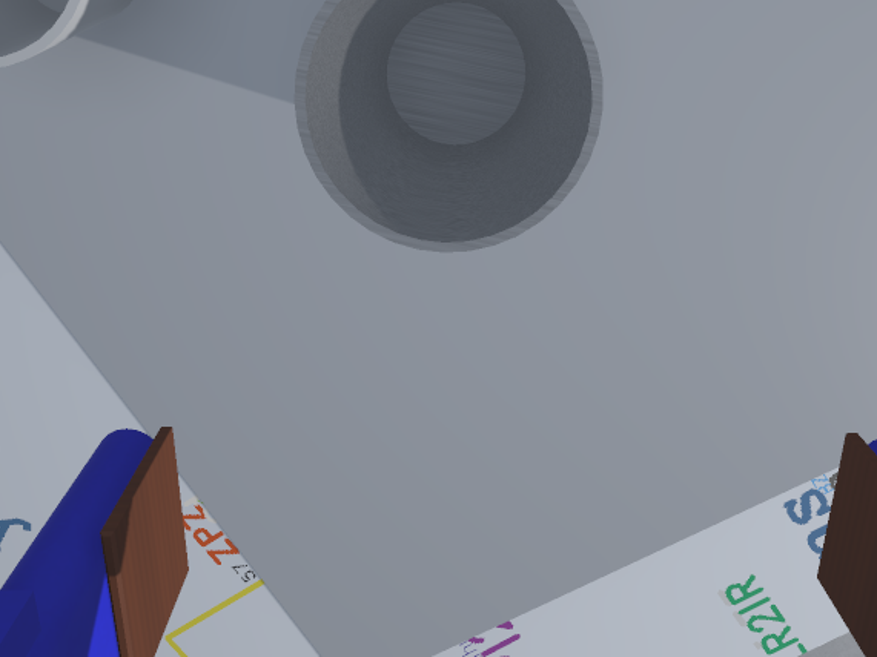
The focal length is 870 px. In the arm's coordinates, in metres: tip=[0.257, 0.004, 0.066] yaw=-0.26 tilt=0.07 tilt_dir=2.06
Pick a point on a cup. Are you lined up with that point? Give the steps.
Cup: at (449, 95)
Spot straight below the gripper: (490, 244)
Gap right in the image: about -0.015 m
Gap up in the image: about 0.031 m
Image right, in the arm's axes = (cos(yaw), sin(yaw)) = (cos(-0.26), sin(-0.26)) = (0.966, -0.257)
Image up, in the arm's axes = (-sin(yaw), cos(yaw)) = (0.257, 0.966)
Move = gap right * image right + gap up * image up = -0.015 * (0.966, -0.257) + 0.031 * (0.257, 0.966) = (-0.007, 0.034) m
Goal = tip + move = (0.257, 0.004) + (-0.007, 0.034) = (0.250, 0.038) m
Distance to move = sqrt((-0.007)^2 + 0.034^2) = 0.035 m
Lined up (within 0.02 m)? 0.035 >= 0.02, so no
